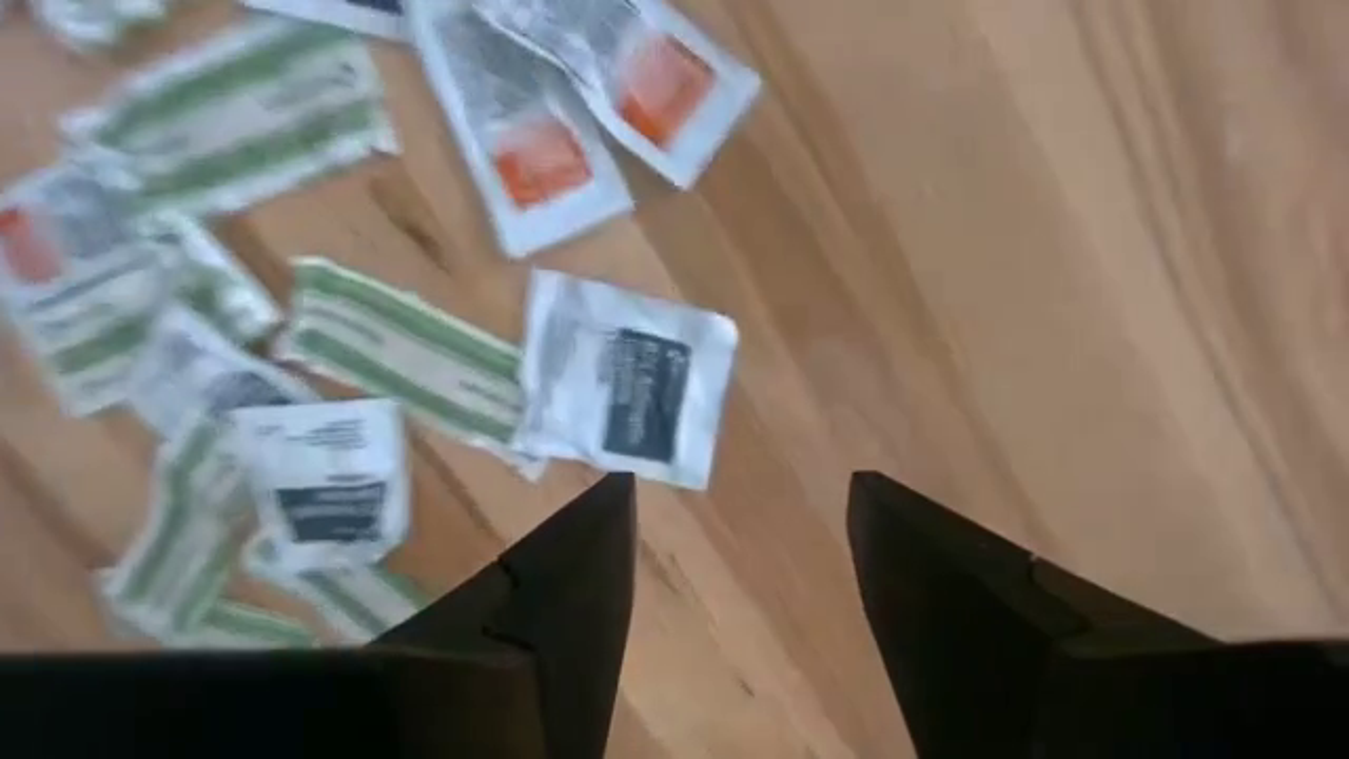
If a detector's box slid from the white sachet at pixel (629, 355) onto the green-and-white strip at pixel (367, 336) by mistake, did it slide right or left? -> Left.
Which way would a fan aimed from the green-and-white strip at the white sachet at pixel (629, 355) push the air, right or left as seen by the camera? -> Right.
